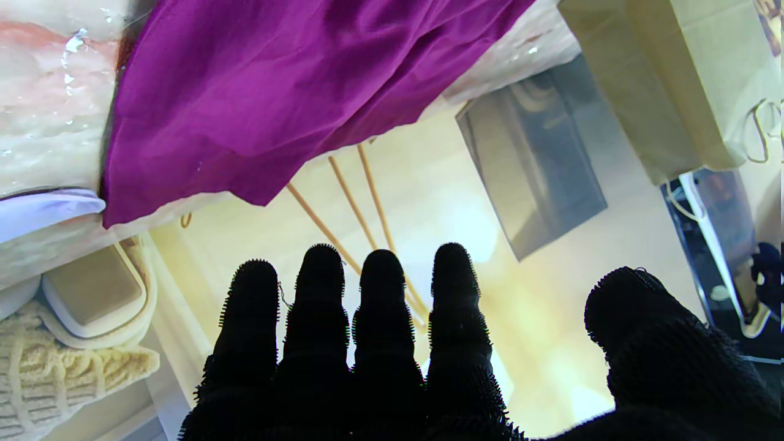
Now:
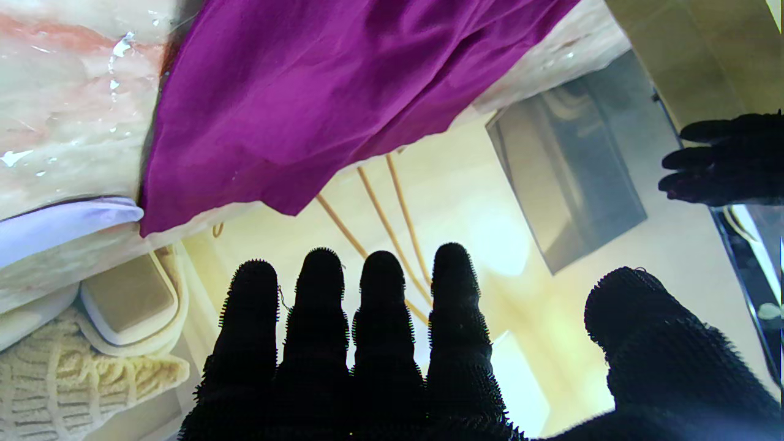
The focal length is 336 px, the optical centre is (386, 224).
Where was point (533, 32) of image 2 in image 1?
[493, 29]
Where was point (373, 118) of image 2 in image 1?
[338, 111]
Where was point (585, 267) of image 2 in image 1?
[549, 254]
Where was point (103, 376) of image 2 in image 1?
[70, 369]
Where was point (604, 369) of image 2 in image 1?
[565, 349]
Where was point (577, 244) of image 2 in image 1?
[542, 232]
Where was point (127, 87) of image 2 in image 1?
[82, 81]
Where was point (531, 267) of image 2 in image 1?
[498, 254]
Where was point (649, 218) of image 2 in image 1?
[609, 207]
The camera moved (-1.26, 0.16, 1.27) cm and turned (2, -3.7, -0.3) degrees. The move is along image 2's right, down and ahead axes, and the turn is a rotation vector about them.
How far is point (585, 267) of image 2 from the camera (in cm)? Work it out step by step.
Same point in image 1: (549, 254)
Lens distortion: small
Without the rotation = (549, 254) rotated by (-2, 3.7, 0.3) degrees = (577, 268)
Disparity in x = 577 - 585 = -8 px, too small to triangulate
Depth ≈ 78.4 cm
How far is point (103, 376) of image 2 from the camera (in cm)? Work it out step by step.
Same point in image 1: (70, 369)
Lens distortion: small
Without the rotation = (70, 369) rotated by (-2, 3.7, 0.3) degrees = (104, 373)
Disparity in y = 373 - 376 = -3 px, too small to triangulate
Depth ≈ 44.0 cm
